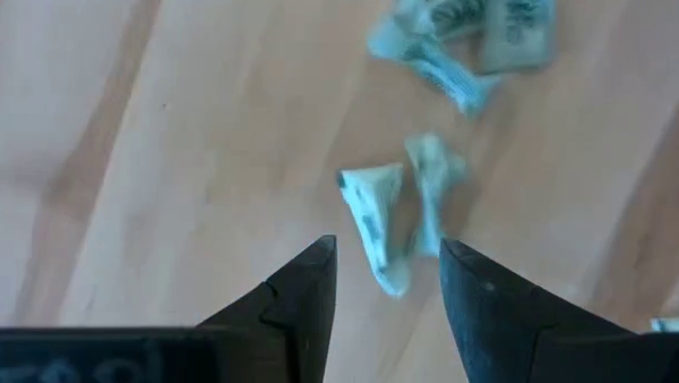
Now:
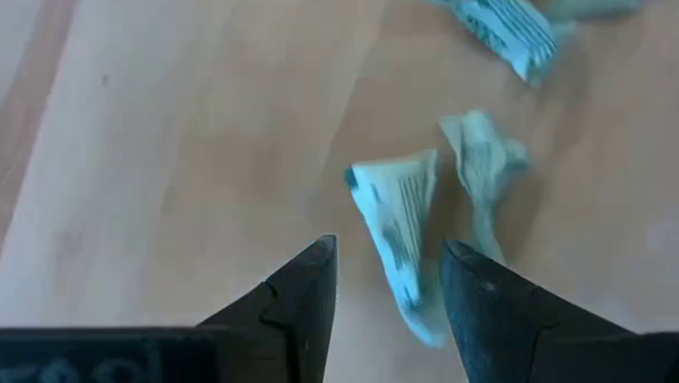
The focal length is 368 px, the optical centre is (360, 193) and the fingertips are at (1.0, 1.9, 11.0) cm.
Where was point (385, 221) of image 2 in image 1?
[365, 211]
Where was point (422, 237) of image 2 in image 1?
[390, 222]
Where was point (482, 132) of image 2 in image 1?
[434, 150]
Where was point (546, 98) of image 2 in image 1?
[481, 126]
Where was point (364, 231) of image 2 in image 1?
[349, 217]
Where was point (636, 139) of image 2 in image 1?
[546, 156]
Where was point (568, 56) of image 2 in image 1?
[498, 97]
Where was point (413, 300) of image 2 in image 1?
[382, 265]
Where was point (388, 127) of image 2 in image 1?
[367, 146]
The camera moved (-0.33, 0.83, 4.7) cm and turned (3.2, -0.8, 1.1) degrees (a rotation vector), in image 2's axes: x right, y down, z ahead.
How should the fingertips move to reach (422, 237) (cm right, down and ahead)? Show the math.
Same point in image 1: (390, 222)
Lens distortion: small
Without the rotation = (390, 222) rotated by (-3.2, 0.8, -1.1) degrees = (396, 242)
Disparity in x = 396 - 422 = -26 px
Pixels from centre = 396 - 360 = 36 px
Depth = (focal length · move right - pixels from centre · move ahead) / disparity = (368 · (-0.33) - 36 · 4.7) / (-26) = (-121.44 - 169.2) / (-26) = -290.64 / (-26) = 11.2 cm
Right of the camera = (x - centre x) · depth / focal length = (422 - 360) · 11.2 / 368 = 1.9 cm
Down from the camera = (y - centre y) · depth / focal length = (237 - 193) · 11.2 / 368 = 1.3 cm
Offset = (right, down, depth) - fingertips = (1.9, 1.3, 11.2) - (1.0, 1.9, 11.0) = (0.9, -0.6, 0.2) cm
Between the fingers? yes
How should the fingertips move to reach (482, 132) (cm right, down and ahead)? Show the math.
Same point in image 1: (434, 150)
Lens distortion: small
Without the rotation = (434, 150) rotated by (-3.2, 0.8, -1.1) degrees = (438, 169)
Disparity in x = 438 - 482 = -44 px
Pixels from centre = 438 - 360 = 78 px
Depth = (focal length · move right - pixels from centre · move ahead) / disparity = (368 · (-0.33) - 78 · 4.7) / (-44) = (-121.44 - 366.6) / (-44) = -488.04 / (-44) = 11.1 cm
Right of the camera = (x - centre x) · depth / focal length = (482 - 360) · 11.1 / 368 = 3.7 cm
Down from the camera = (y - centre y) · depth / focal length = (132 - 193) · 11.1 / 368 = -1.8 cm
Offset = (right, down, depth) - fingertips = (3.7, -1.8, 11.1) - (1.0, 1.9, 11.0) = (2.7, -3.7, 0.1) cm
Between the fingers? no
